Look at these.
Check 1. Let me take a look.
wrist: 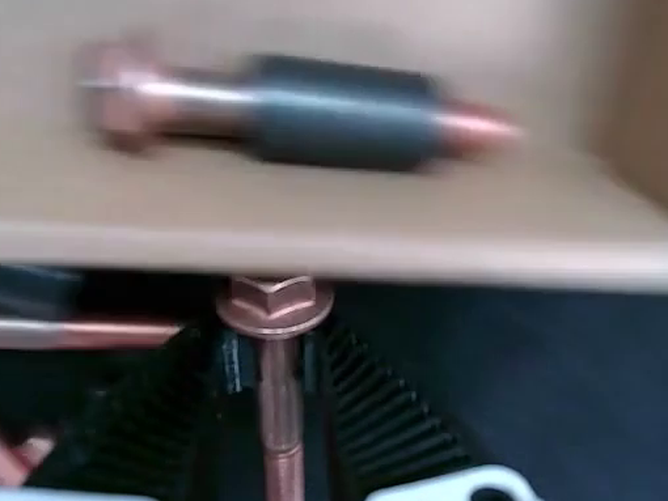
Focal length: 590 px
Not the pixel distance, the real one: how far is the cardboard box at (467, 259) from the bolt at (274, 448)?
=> 7.2cm
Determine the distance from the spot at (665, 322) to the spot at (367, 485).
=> 10.0cm
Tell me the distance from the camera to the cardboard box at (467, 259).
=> 8.5cm
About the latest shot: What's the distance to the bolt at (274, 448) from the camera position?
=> 13.3cm
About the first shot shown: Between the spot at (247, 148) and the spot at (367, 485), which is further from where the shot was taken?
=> the spot at (247, 148)
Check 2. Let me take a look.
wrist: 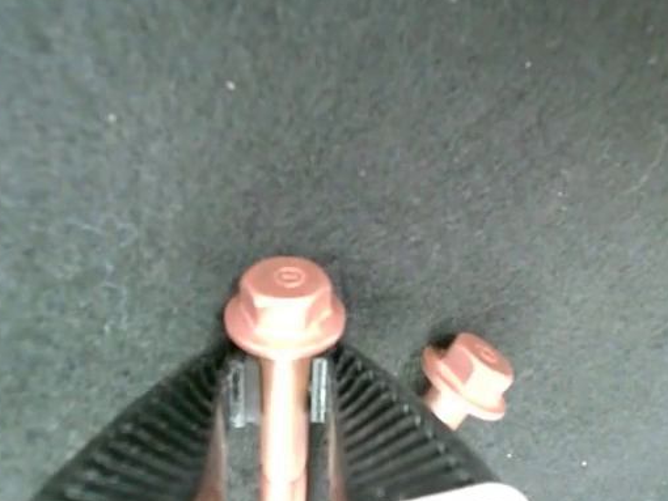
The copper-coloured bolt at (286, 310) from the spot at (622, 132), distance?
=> 7.6cm
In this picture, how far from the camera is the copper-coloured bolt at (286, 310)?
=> 9.9cm
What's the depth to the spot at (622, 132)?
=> 12.0cm
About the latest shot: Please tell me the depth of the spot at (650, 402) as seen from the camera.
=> 16.8cm
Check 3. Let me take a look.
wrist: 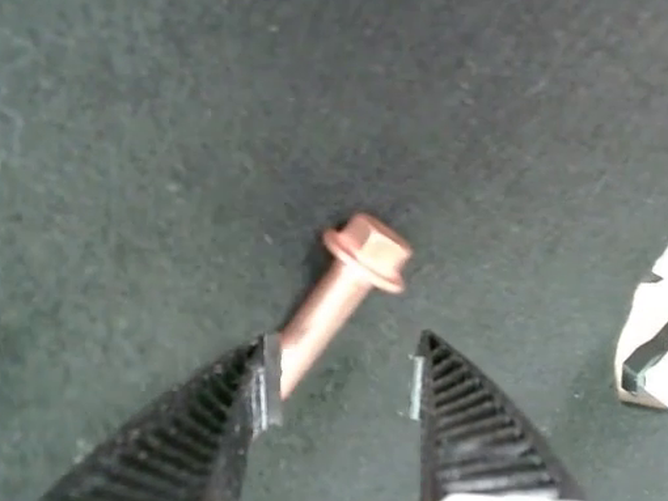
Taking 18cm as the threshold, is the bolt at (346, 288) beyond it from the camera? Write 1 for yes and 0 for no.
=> 0
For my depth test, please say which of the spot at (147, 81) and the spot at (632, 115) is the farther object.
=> the spot at (632, 115)
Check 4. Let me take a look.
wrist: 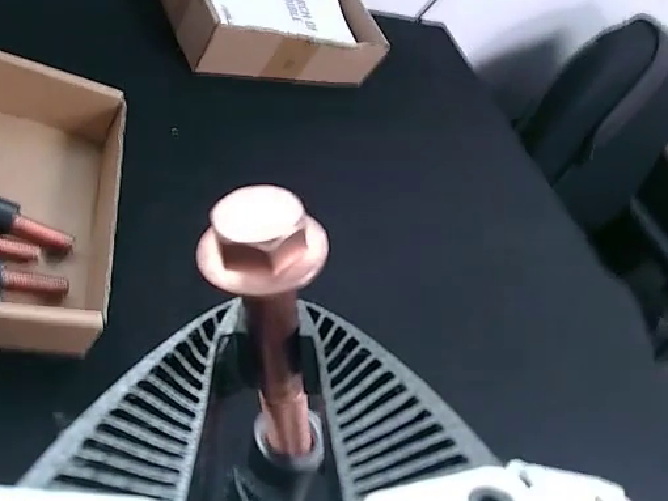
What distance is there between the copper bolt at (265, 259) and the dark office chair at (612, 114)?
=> 90.4cm
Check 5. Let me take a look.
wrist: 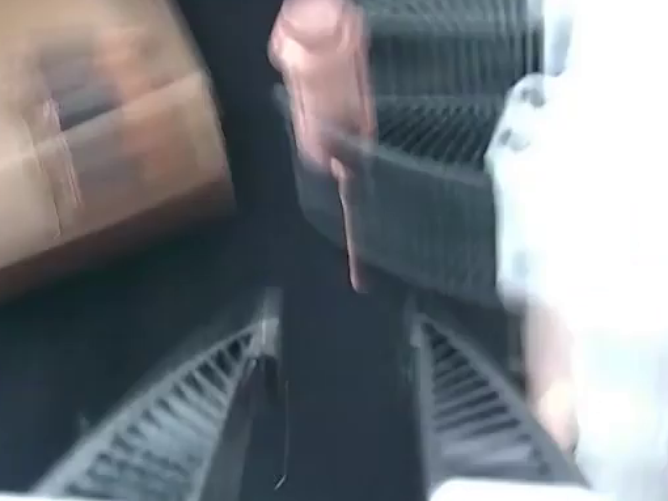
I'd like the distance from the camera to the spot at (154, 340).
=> 31.5cm
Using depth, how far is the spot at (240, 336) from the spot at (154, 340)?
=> 21.1cm
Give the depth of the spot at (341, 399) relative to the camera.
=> 31.1cm
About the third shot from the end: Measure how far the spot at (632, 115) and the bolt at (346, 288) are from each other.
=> 8.6cm
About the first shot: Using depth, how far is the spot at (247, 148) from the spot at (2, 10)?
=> 5.0cm
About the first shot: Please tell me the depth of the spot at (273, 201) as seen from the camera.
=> 8.9cm
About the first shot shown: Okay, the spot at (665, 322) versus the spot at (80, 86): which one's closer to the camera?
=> the spot at (80, 86)
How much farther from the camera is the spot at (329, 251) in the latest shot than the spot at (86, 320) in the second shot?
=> 23.0cm
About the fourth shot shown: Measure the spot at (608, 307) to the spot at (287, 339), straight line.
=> 55.0cm
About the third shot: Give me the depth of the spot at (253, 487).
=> 16.5cm
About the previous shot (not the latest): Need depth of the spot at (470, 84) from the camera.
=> 68.1cm
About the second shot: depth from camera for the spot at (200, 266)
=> 10.4cm
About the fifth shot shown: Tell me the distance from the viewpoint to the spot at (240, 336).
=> 12.1cm
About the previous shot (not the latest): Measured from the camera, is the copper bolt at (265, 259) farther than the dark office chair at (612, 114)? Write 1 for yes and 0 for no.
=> 0
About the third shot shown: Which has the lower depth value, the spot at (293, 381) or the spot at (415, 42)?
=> the spot at (415, 42)
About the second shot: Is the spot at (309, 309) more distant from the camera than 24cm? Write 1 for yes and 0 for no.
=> 0
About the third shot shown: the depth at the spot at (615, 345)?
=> 19.5cm
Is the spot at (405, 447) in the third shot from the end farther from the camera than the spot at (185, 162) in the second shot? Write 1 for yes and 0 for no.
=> 1
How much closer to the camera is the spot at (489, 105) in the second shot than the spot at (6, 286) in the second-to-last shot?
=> 18.0cm
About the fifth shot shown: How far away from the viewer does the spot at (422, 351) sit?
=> 12.4cm
